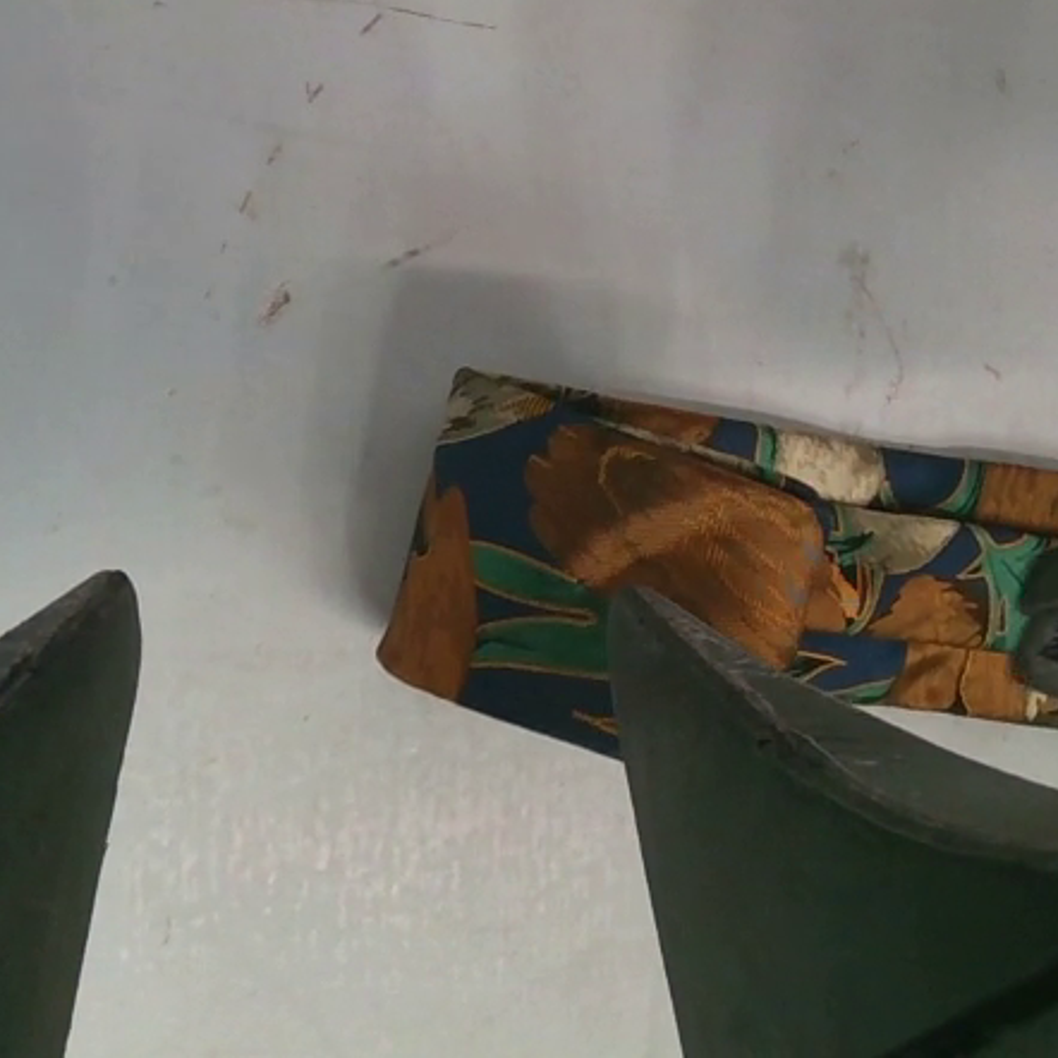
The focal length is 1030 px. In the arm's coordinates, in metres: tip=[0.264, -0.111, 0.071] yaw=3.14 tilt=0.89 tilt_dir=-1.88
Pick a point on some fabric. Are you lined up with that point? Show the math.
Fabric: at (848, 549)
Where the gripper would land if lowered vertically: (257, 558)
Error right in the picture ~ 0.143 m
Error up in the picture ~ -0.003 m
Picture right, in the arm's axes = (cos(yaw), sin(yaw)) = (cos(3.14), sin(3.14)) = (-1.000, 0.002)
Picture up, in the arm's axes = (-sin(yaw), cos(yaw)) = (-0.002, -1.000)
Move = error right * picture right + error up * picture up = 0.143 * (-1.000, 0.002) + (-0.003) * (-0.002, -1.000) = (-0.143, 0.003) m
New position = tip + move = (0.264, -0.111) + (-0.143, 0.003) = (0.121, -0.108) m
Distance to move = sqrt((-0.143)**2 + 0.003**2) = 0.143 m
Lined up (within 0.02 m)? 0.143 >= 0.02, so no
